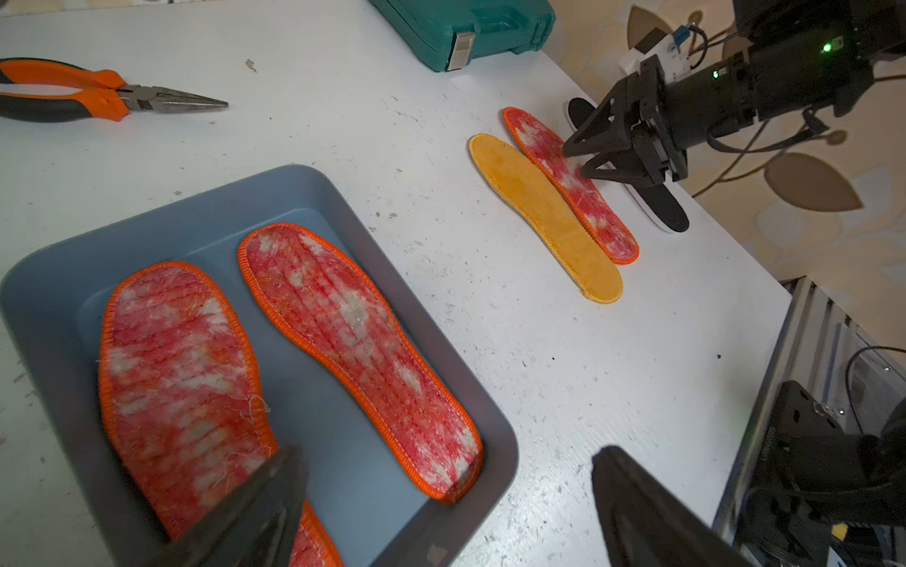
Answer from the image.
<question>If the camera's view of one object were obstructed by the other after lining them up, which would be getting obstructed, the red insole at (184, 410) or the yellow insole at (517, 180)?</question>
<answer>The yellow insole.</answer>
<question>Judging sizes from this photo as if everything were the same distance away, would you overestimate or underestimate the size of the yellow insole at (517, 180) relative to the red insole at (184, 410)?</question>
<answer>Underestimate.</answer>
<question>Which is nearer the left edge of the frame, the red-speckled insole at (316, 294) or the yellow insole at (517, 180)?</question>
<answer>The red-speckled insole.</answer>
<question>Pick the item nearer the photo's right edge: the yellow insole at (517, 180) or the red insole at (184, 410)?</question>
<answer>The yellow insole.</answer>
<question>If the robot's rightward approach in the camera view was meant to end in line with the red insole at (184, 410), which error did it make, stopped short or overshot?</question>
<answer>Overshot.</answer>
